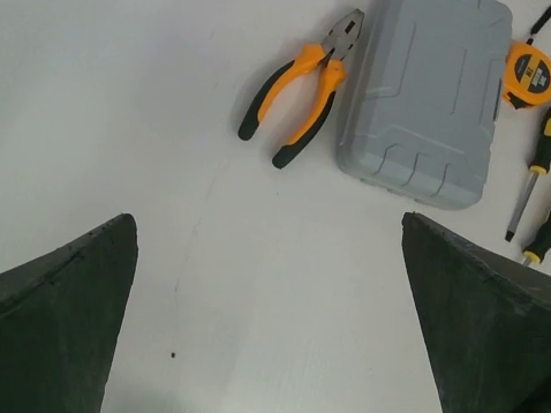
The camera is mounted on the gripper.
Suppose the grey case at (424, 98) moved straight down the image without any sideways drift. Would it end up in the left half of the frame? no
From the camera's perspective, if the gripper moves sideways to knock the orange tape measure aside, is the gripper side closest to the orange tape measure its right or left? right
